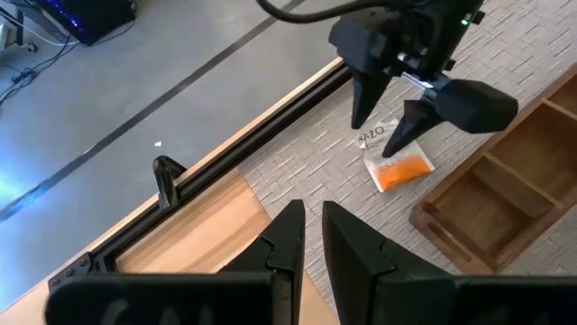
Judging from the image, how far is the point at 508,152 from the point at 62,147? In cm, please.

229.4cm.

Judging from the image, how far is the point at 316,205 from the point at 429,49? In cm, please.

18.9cm.

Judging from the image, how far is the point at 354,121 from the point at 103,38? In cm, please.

262.7cm.

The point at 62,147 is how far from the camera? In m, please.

1.850m.

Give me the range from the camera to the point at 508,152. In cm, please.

29.0cm.

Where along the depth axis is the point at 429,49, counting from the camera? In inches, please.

9.2in.

